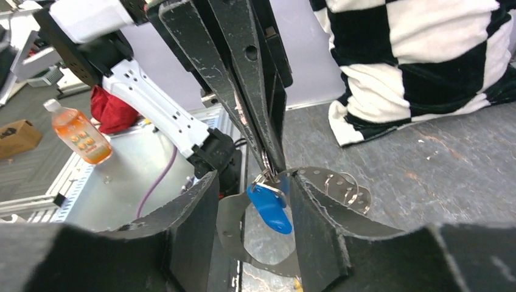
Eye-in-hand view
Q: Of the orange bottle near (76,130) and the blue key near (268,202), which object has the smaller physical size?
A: the blue key
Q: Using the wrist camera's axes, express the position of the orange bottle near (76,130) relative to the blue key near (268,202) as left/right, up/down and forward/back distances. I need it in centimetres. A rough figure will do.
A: left 48 centimetres, up 8 centimetres, forward 51 centimetres
